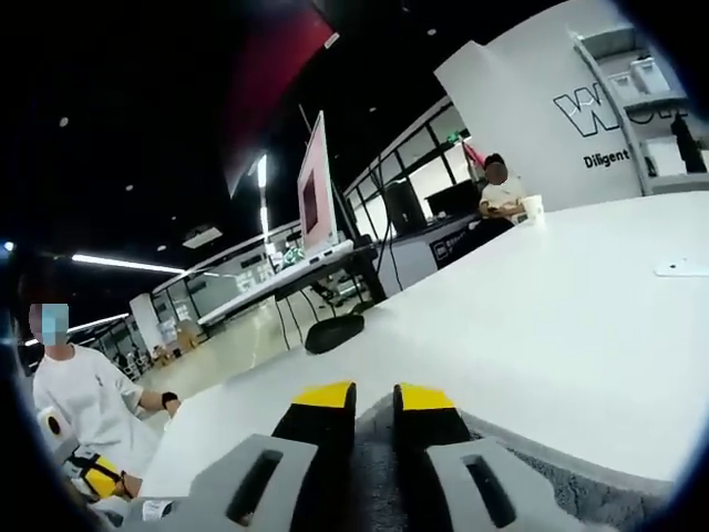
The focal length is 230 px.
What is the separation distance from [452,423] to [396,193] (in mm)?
2704

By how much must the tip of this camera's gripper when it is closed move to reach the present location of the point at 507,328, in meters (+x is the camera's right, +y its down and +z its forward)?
(0.123, -0.006, 0.063)

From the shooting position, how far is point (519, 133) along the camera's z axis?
167.9 centimetres

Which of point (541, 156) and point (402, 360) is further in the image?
point (541, 156)

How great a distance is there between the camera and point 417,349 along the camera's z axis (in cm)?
23.3

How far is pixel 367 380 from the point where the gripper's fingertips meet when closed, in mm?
96

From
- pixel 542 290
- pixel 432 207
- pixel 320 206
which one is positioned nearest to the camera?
pixel 542 290

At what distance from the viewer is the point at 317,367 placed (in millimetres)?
282

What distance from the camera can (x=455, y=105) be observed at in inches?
81.42

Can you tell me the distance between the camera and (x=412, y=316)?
32.9cm

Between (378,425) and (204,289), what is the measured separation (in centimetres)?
623.0

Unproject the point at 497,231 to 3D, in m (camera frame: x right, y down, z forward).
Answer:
(1.162, -0.404, 1.821)

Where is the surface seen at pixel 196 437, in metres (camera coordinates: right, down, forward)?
(-0.202, 0.191, 0.171)

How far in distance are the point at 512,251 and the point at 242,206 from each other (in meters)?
4.869

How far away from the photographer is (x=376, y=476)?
0.093m

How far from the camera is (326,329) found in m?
0.345

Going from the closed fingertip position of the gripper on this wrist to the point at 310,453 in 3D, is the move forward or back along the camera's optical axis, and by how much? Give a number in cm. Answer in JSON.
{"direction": "back", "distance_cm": 7.6}

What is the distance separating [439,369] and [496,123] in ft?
8.880

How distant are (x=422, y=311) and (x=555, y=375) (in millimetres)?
225

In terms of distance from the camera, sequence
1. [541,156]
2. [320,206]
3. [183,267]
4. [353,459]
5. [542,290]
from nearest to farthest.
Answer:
1. [353,459]
2. [542,290]
3. [320,206]
4. [541,156]
5. [183,267]

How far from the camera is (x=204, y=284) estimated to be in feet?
15.888

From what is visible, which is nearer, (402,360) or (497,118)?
(402,360)

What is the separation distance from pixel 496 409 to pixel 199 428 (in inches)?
12.59

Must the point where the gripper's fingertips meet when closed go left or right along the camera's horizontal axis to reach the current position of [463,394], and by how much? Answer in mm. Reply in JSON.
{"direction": "right", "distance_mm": 58}

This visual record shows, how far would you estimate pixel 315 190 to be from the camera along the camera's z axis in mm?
433

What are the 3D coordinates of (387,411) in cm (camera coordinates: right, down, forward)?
(1.5, 10.2, 15.6)

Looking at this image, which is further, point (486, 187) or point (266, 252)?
point (266, 252)
